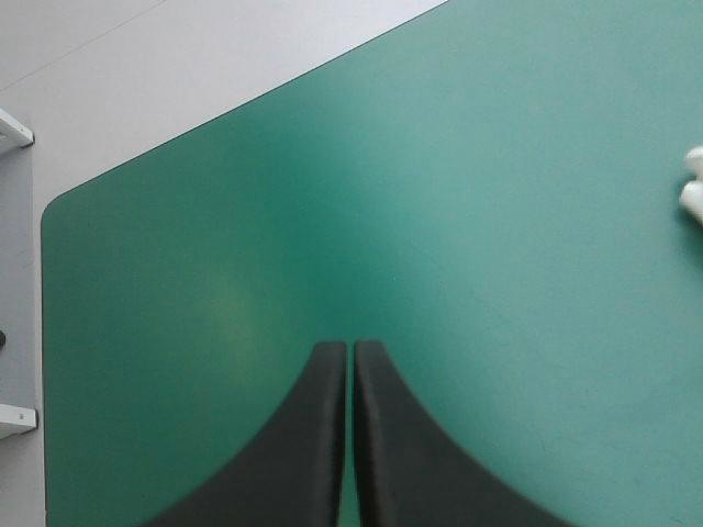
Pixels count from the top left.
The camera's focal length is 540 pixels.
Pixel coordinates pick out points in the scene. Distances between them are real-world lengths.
Question: How far is the point at (x=657, y=98) located from the point at (x=53, y=127)? Tell me briefly.
Answer: I get 2.16m.

Question: The point at (x=63, y=160) is how far from the camera? Tell me briefly.
Answer: Looks like 2.01m.

Question: The point at (x=63, y=160) is how far from the point at (x=177, y=78)? Tell me briefly.
Answer: That's roughly 0.52m.

Question: Is the point at (x=657, y=98) farther from the camera than the point at (x=177, y=78), or is it the other way around? Tell me briefly.
Answer: The point at (x=177, y=78) is further.

Question: Who is nearer to the camera, the point at (x=388, y=303) or the point at (x=246, y=80)? Tell me briefly.
Answer: The nearer one is the point at (x=388, y=303).

Question: Estimate the camera's range to the point at (x=191, y=96). Tell me briefly.
Answer: 1.93m from the camera.

Question: The point at (x=53, y=127): less than 1m from camera?
Answer: No

Question: Quick check: how far is the point at (x=191, y=96) from the point at (x=246, y=80)? Tell me briefly.
Answer: Just about 0.22m.

